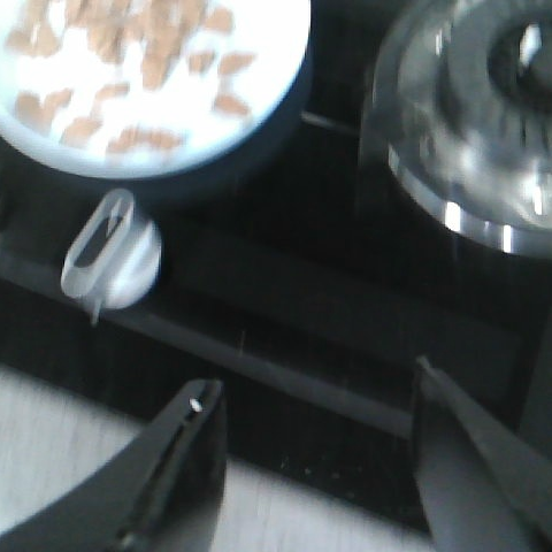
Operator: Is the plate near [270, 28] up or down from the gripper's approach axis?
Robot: It's up in the gripper's frame.
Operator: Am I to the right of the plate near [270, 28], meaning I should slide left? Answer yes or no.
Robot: Yes
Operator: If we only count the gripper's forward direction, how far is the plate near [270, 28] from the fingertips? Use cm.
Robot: Roughly 26.0cm ahead of the tips.
